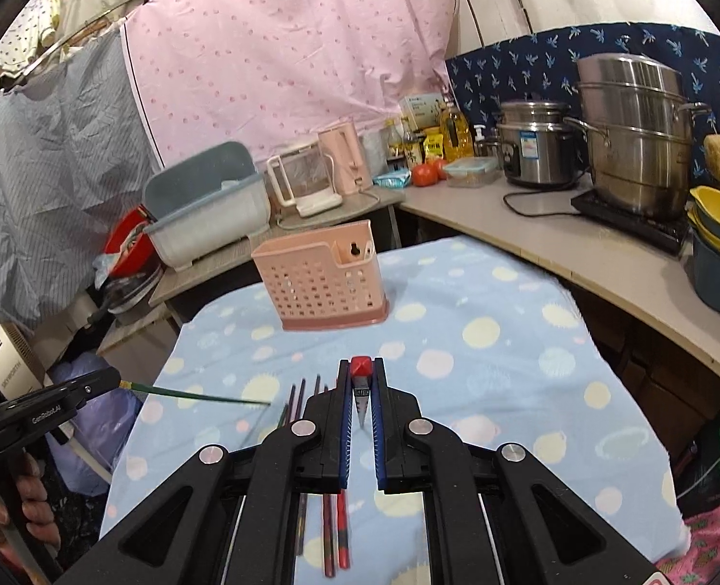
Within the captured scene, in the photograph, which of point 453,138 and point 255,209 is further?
point 453,138

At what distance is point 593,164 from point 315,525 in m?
0.784

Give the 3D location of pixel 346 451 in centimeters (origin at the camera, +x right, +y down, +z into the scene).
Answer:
(-0.4, 4.2, 7.1)

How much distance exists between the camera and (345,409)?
0.088 m

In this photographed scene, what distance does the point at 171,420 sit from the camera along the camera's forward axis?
37.0 cm

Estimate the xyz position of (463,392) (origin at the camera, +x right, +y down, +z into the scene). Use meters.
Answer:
(0.117, 0.113, 0.311)

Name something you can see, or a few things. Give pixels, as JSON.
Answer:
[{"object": "red chopstick", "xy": [361, 366]}]

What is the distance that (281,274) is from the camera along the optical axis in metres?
0.450

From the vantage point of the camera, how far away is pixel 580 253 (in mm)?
419

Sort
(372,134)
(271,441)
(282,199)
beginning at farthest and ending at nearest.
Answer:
(372,134)
(282,199)
(271,441)

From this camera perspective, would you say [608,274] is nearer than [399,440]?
No

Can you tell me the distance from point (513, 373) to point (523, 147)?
669mm

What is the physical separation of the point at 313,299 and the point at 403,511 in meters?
0.331

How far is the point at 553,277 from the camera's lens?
0.450 metres

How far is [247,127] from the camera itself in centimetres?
92.3

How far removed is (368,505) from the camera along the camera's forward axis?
0.737ft

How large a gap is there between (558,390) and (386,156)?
116.1 centimetres

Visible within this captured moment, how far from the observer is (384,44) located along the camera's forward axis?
37.13 inches
